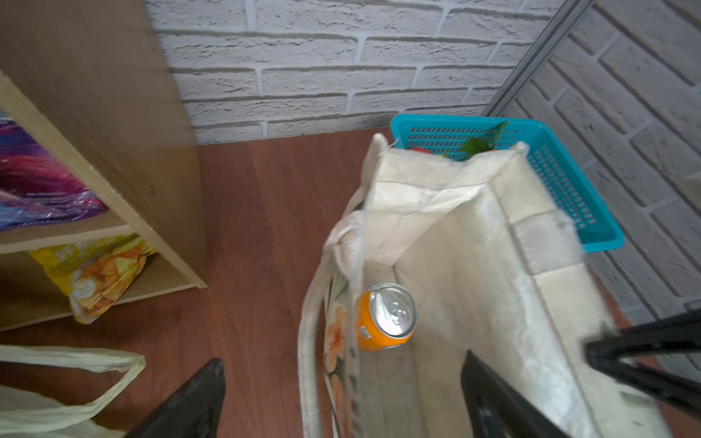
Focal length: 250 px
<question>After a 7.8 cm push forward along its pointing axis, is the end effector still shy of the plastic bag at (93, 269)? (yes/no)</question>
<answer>Yes</answer>
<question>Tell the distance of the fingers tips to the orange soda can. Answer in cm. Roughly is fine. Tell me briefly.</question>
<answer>17 cm away.</answer>
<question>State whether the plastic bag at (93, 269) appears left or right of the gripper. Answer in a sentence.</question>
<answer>I'm going with left.</answer>
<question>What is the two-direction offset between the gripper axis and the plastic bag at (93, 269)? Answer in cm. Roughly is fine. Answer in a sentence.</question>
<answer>Move 29 cm to the left and 8 cm down.</answer>
